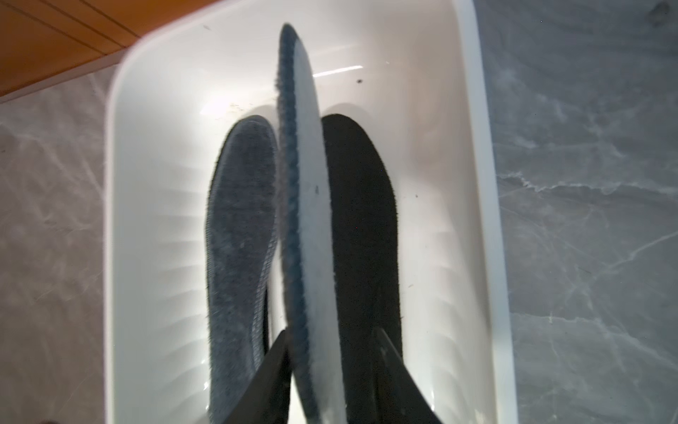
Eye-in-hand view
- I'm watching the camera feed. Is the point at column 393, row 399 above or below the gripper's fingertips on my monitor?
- In the frame, the point at column 393, row 399 is below the gripper's fingertips.
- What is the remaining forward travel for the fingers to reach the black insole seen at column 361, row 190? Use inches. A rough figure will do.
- About 4 inches, forward only.
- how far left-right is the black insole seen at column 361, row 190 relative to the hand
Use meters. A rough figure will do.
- Close to 0.02 meters to the right.
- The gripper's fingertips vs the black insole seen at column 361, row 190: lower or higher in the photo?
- In the photo, the gripper's fingertips appear lower than the black insole seen at column 361, row 190.
